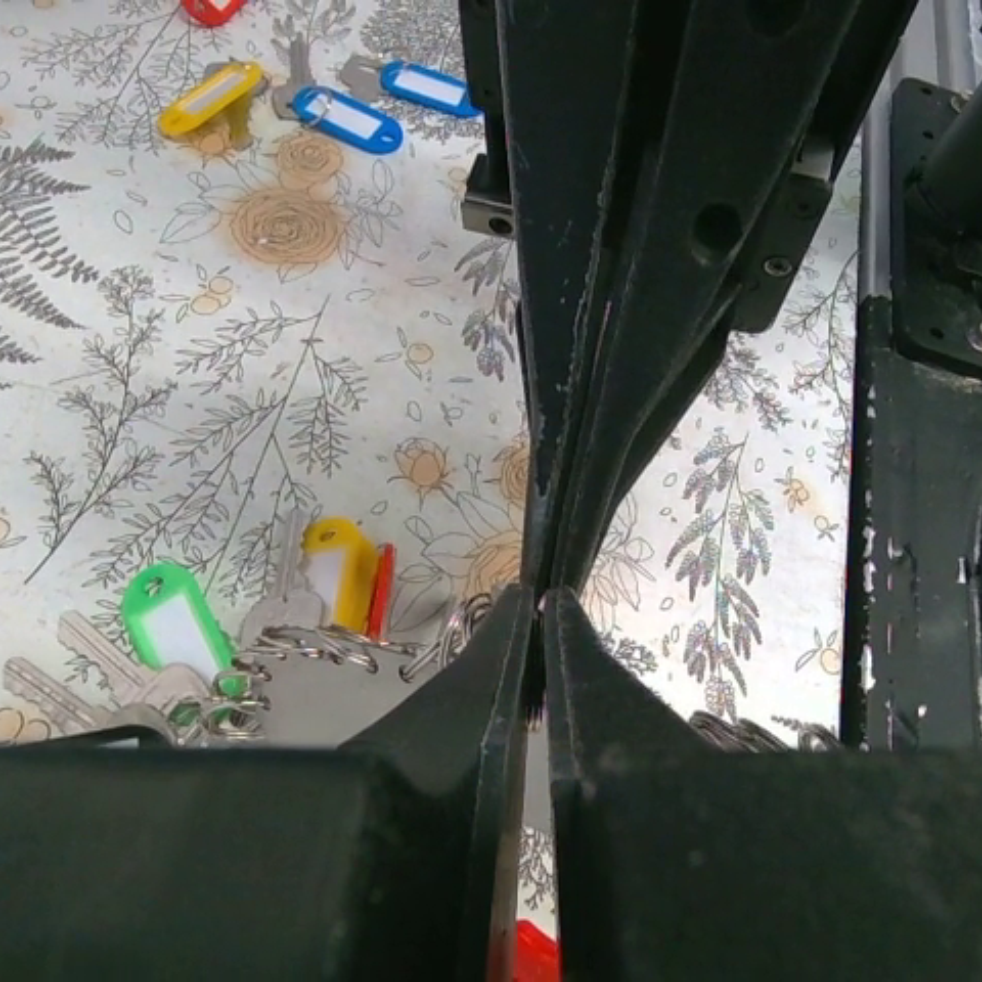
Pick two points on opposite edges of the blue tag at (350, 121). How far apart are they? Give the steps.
Physical size ≈ 4.7 cm
Edge pixels: (296, 97), (401, 143)
Size in pixels = √((401 − 296)² + (143 − 97)²) = 115 px
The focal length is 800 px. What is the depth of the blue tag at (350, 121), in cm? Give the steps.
Depth = focal length × physical size / size in pixels = 800 × 4.7 / 115 = 32.7 cm
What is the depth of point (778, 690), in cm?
25.3
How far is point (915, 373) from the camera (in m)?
0.33
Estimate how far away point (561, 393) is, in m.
0.14
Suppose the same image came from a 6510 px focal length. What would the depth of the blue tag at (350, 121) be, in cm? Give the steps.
Depth = focal length × physical size / size in pixels = 6510 × 4.7 / 115 = 266.1 cm
